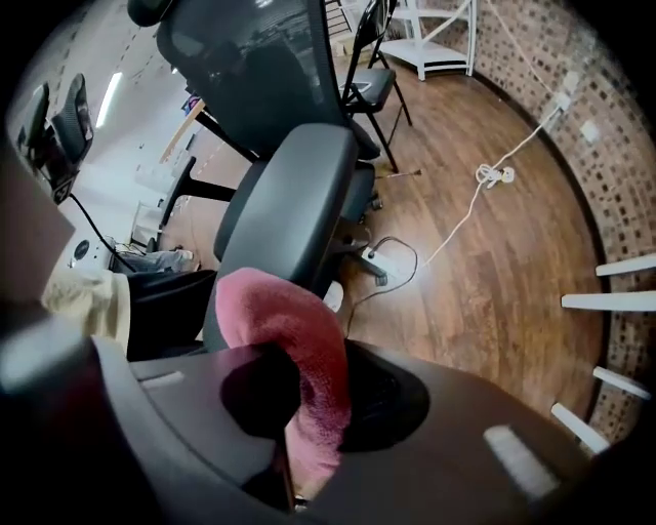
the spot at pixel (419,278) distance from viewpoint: 25.2 inches.
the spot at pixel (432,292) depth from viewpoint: 24.0 inches.
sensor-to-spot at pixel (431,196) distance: 26.5 inches.
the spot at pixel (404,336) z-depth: 24.4 inches.
